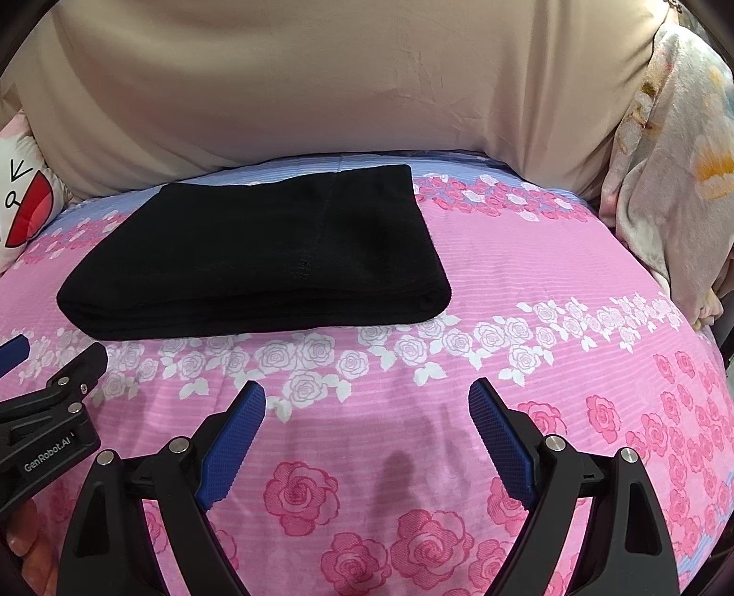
How far into the scene is the surface at (585, 167), counting from the camera, in centimeters?
Answer:
42.1 cm.
Which of the two, the surface at (264, 161) or the surface at (477, 69), is further from the camera?
Answer:
The surface at (264, 161).
What depth does the camera see the surface at (487, 272) at, in centimeters?
Answer:
24.8 cm.
How far does the surface at (477, 295) lie from the point of view of this shot, in centimeters?
Answer:
22.4 cm.
I'm trying to figure out if the surface at (352, 56) or the surface at (546, 352) is closer to the camera. Which?
Answer:
The surface at (546, 352).
